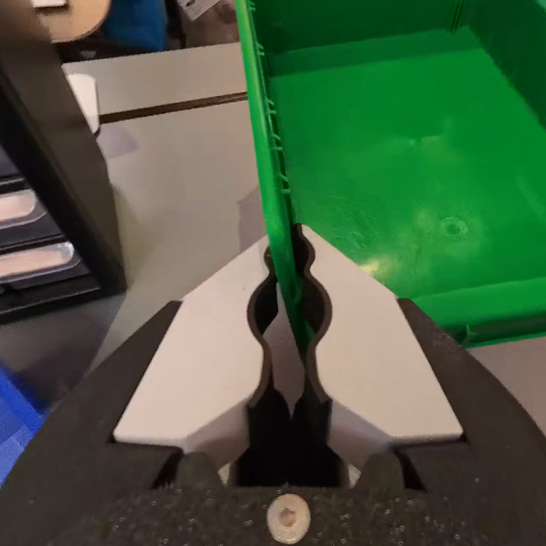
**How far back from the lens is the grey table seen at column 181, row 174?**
Roughly 38.6 centimetres.

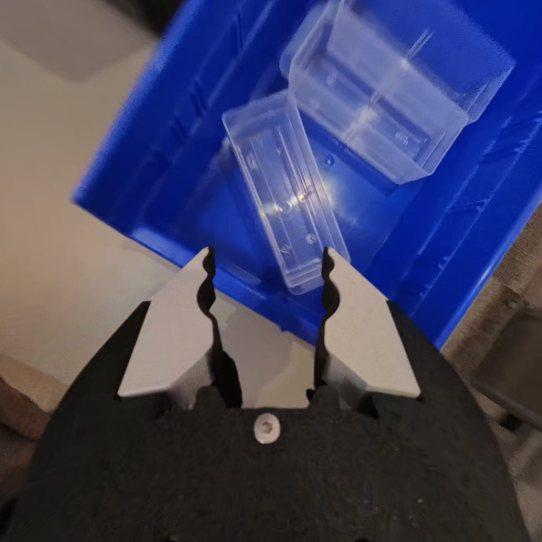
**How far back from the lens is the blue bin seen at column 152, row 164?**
Roughly 14.0 centimetres.

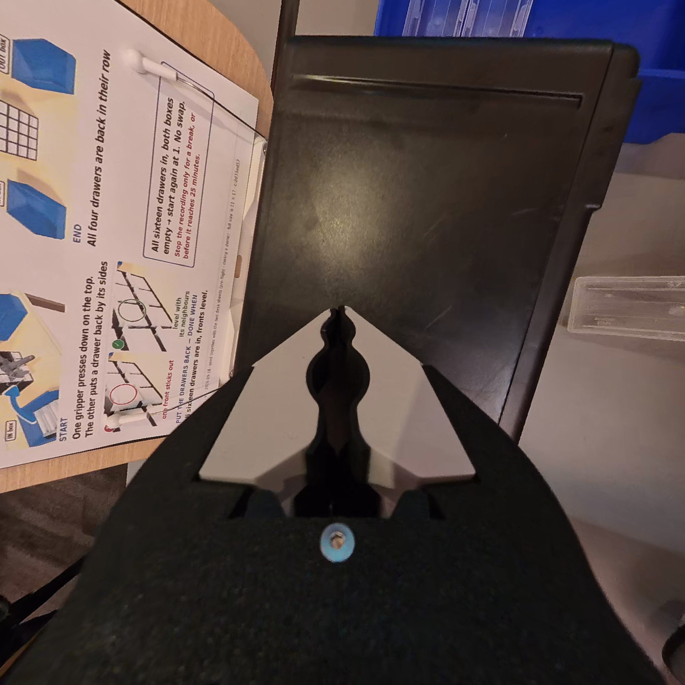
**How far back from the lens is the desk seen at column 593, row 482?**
Roughly 33.4 centimetres.

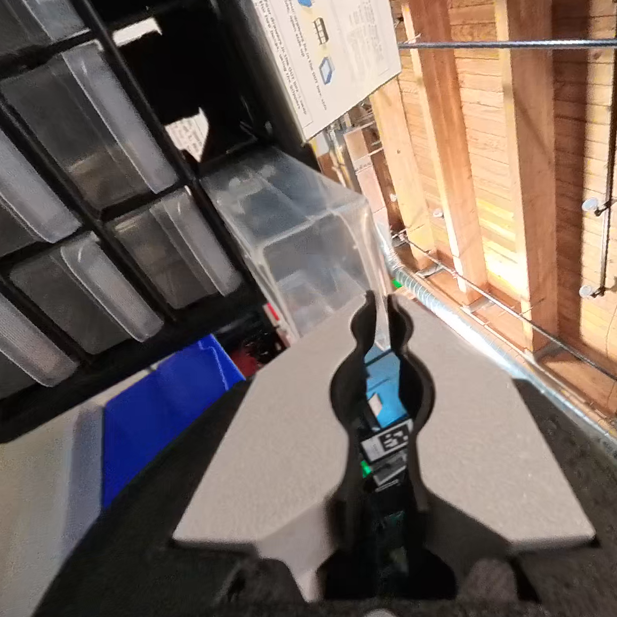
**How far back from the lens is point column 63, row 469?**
Roughly 29.4 centimetres.

